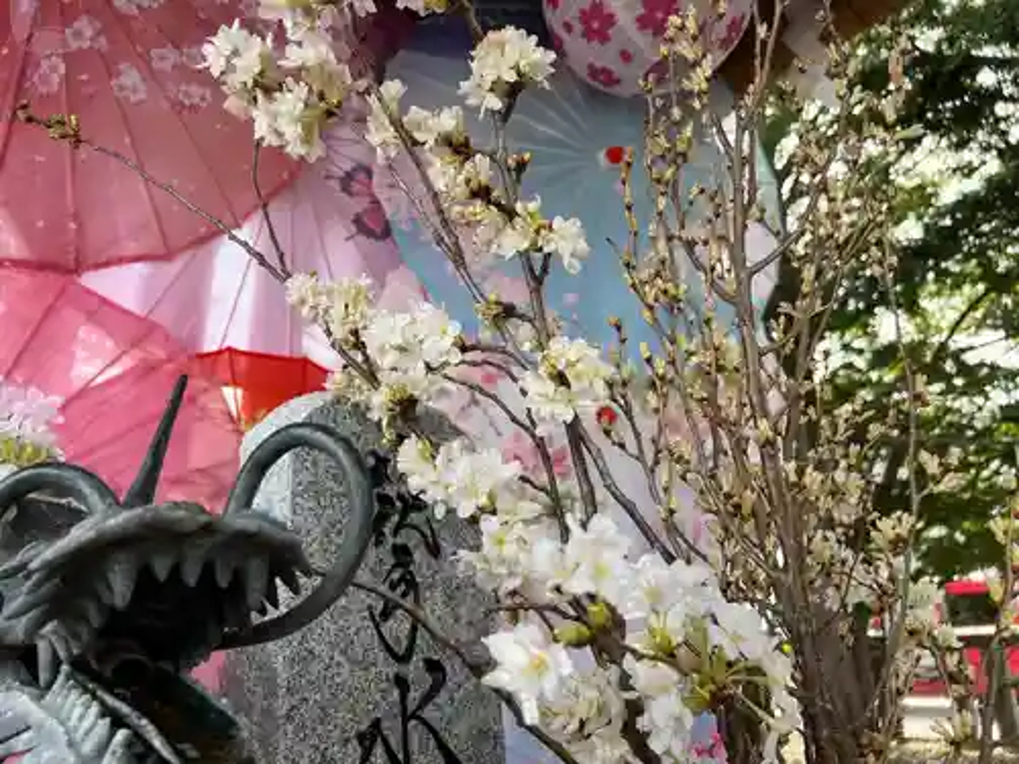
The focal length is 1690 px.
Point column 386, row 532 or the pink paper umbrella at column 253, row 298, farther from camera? pink paper umbrella at column 253, row 298
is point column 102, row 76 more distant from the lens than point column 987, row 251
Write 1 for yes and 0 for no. 0
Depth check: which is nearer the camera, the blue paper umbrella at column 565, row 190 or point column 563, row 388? point column 563, row 388
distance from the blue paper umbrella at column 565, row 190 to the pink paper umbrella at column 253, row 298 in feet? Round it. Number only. 2
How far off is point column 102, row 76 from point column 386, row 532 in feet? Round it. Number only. 4
